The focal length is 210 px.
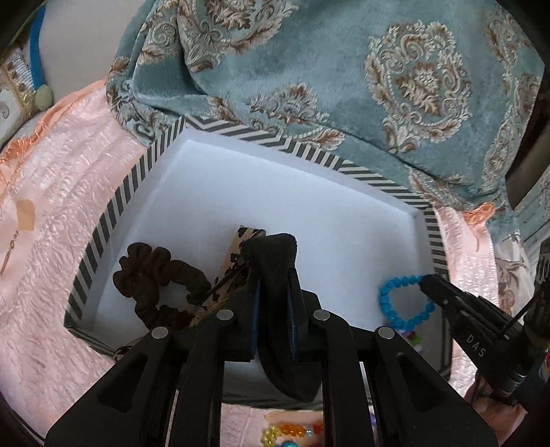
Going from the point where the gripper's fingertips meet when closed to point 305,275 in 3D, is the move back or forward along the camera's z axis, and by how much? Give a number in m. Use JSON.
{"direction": "forward", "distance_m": 0.042}

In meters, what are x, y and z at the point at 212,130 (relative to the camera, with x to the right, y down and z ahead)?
(-0.064, -0.103, 0.207)

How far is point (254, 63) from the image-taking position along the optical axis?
0.225m

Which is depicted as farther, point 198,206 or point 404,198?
point 404,198

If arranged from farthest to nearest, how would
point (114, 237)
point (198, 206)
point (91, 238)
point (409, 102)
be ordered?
point (409, 102)
point (198, 206)
point (114, 237)
point (91, 238)

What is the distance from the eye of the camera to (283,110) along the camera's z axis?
254mm

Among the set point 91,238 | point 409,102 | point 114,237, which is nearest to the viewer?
point 91,238

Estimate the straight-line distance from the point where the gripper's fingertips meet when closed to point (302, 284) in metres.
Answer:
0.047

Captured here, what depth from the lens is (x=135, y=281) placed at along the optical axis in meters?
0.120

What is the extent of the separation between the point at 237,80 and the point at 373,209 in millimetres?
248

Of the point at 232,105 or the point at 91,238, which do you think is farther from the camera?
the point at 232,105

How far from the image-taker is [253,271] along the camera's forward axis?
0.116m

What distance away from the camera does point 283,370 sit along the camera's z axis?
0.100 m

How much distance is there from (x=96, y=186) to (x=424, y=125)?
0.442 meters

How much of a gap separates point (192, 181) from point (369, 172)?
18.9cm

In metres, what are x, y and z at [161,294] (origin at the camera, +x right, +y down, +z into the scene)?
(-0.080, 0.050, 0.131)

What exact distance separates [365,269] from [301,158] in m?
0.134

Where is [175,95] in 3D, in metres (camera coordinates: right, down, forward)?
(-0.136, -0.183, 0.234)

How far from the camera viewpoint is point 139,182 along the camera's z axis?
0.507ft

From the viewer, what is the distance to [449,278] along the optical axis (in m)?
0.171

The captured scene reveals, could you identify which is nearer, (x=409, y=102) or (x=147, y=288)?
(x=147, y=288)

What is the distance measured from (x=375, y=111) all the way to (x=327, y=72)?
88mm

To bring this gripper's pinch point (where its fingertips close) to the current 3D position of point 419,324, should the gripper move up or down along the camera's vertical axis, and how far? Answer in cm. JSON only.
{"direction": "down", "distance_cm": 6.7}

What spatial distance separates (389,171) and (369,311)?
8.40 inches

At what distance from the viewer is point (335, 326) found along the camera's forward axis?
69 millimetres

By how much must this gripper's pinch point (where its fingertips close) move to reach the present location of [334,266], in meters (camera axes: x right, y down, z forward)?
(0.057, 0.002, 0.054)

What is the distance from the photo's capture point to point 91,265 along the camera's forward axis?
10.7 cm
